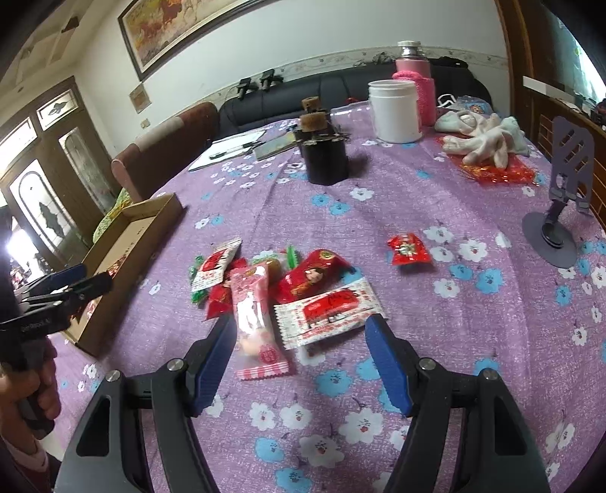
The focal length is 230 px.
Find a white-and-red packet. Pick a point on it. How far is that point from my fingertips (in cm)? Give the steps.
Where the fingertips would meet: pixel (303, 319), depth ≈ 12.9 cm
White-and-red packet: pixel (339, 310), depth ≈ 15.2 cm
Ahead = object depth - fingertip depth = 15.2 - 12.9 = 2.3 cm
Right of the fingertips ≈ 2.5 cm
Down from the fingertips ≈ 0.1 cm
Straight-line distance = √(ahead² + right² + down²) = √(2.3² + 2.5² + 0.1²) = 3.4 cm
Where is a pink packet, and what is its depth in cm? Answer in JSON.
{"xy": [261, 358], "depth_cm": 14.7}
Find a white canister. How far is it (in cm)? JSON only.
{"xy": [394, 108], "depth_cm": 29.3}
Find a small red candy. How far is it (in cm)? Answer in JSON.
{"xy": [409, 248], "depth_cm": 17.1}
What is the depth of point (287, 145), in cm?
43.8
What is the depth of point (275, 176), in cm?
35.3
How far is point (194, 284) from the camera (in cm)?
20.8
